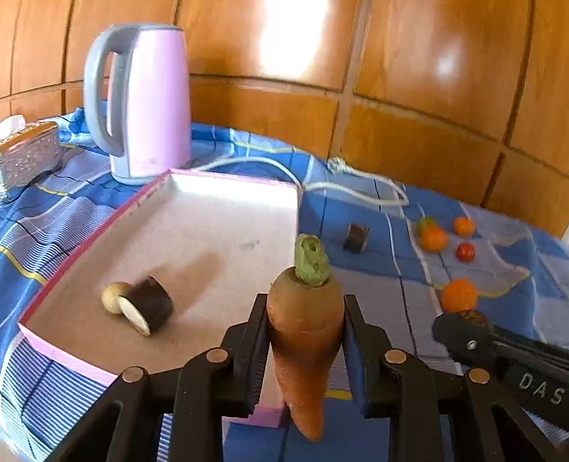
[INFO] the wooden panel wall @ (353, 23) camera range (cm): 41.5
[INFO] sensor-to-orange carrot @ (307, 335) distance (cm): 9.4
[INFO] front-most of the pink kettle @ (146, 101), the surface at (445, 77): pink kettle @ (146, 101)
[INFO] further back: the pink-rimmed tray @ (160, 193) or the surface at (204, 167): surface at (204, 167)
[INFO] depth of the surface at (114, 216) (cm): 25.2
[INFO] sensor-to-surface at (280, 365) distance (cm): 10.7
